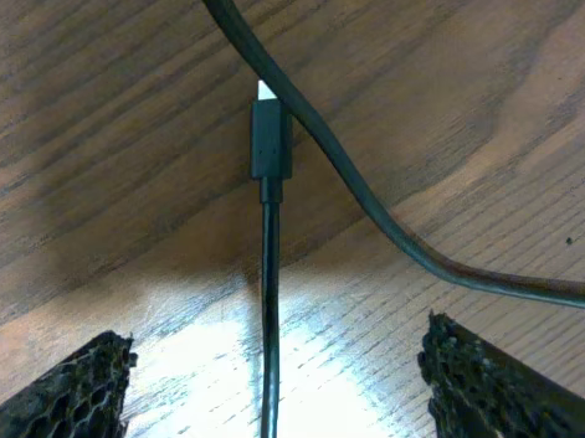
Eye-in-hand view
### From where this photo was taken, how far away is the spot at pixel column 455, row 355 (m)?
about 0.083 meters

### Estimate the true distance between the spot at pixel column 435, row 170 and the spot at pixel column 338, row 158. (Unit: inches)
about 1.3 inches

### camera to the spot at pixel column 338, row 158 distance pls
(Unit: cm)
about 12.3 centimeters

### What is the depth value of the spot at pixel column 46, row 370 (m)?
about 0.117 meters

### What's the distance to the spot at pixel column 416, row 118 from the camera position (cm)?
about 12.7 centimeters

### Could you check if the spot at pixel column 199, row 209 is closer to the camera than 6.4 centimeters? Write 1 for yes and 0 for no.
0

